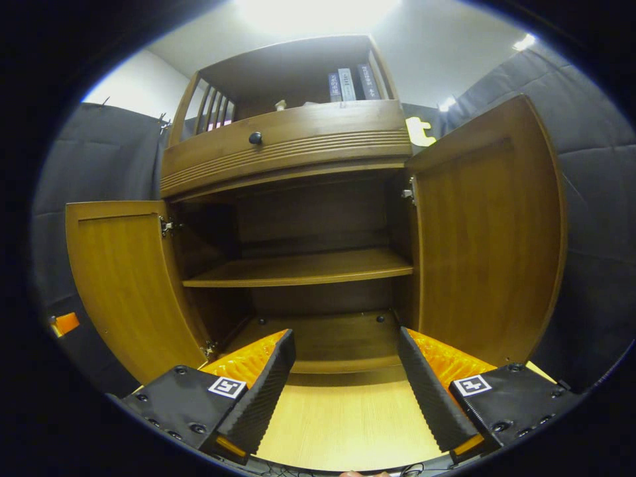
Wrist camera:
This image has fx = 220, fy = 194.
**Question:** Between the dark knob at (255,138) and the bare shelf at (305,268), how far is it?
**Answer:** 337 mm

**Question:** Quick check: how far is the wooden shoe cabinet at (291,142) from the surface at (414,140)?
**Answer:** 1054 mm

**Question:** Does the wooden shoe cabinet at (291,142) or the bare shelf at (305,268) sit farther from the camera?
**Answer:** the bare shelf

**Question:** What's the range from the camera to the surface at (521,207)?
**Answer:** 100 mm

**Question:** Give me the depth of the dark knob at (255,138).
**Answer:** 332 mm

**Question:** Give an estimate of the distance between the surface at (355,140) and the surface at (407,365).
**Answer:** 364 mm

